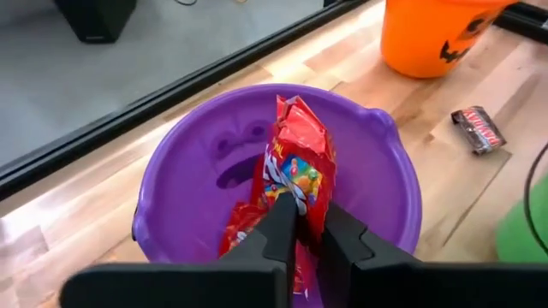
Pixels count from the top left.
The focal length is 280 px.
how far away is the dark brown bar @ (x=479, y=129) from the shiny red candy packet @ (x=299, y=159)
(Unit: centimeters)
34.3

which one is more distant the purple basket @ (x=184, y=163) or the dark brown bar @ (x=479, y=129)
dark brown bar

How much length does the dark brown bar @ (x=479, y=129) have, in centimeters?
6.2

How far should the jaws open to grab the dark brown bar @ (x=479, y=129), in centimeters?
3.7

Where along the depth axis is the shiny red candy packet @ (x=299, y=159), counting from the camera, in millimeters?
95

